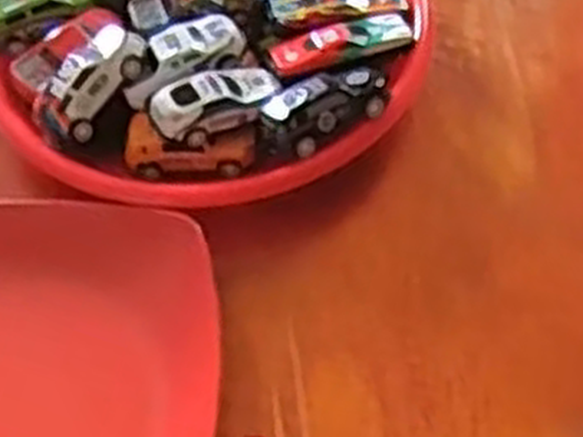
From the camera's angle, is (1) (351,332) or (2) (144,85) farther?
(2) (144,85)

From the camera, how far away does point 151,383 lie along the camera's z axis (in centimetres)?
44.7

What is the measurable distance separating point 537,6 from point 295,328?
0.239 metres

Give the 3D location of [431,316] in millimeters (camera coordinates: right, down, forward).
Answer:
(63, 44, 478)

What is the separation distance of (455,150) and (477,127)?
0.018m

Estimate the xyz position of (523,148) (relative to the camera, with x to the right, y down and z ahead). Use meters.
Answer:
(0.115, -0.034, 0.531)

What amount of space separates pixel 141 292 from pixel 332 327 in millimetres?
86

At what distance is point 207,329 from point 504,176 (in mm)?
169

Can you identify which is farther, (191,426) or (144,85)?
(144,85)

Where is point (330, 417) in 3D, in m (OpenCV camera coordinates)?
(0.017, 0.085, 0.450)

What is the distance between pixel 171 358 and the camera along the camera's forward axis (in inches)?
17.77

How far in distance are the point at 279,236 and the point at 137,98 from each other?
9.6 cm

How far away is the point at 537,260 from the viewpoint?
0.492 meters

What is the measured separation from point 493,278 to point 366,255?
0.060 meters

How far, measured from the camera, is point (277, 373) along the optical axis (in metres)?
0.464

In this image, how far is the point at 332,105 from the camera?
0.502 meters

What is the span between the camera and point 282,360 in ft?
1.535

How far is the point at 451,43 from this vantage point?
57.2 cm

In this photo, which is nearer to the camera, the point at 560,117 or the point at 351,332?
the point at 351,332

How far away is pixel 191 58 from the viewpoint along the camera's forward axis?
1.719ft

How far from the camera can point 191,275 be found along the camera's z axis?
47.1 centimetres
